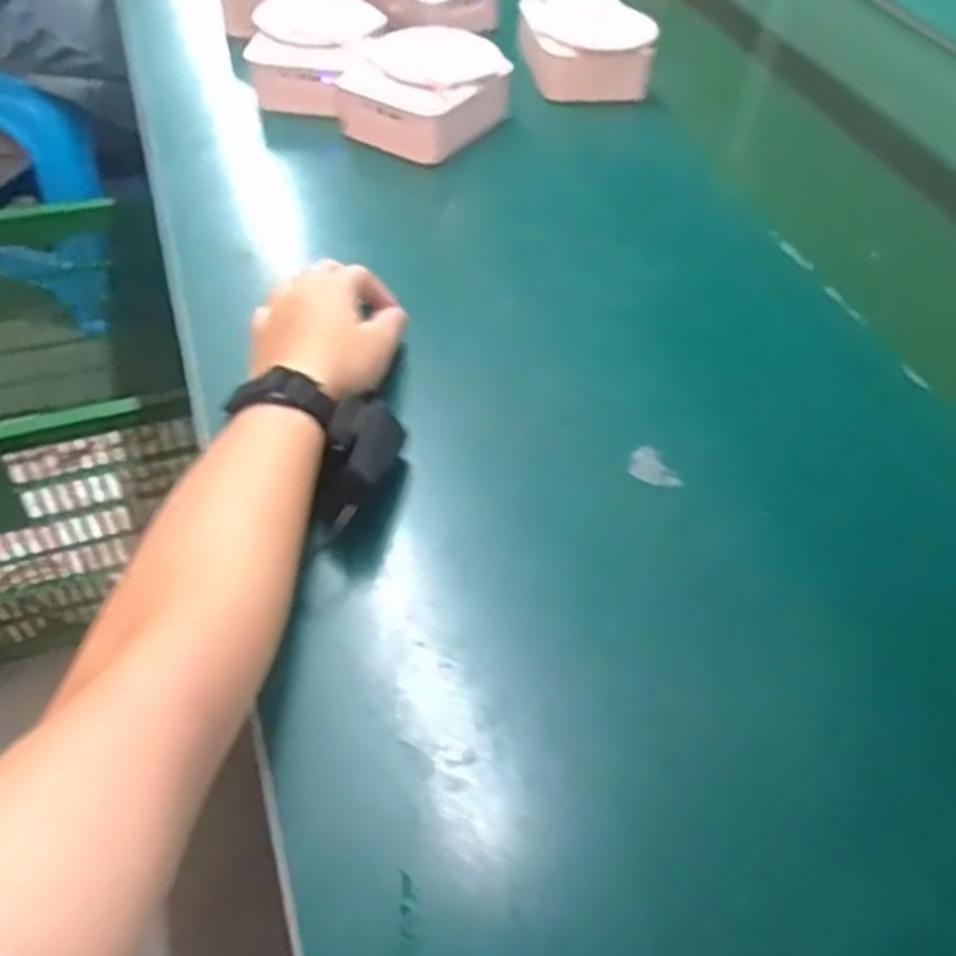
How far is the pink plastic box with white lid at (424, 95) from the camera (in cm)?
73.4
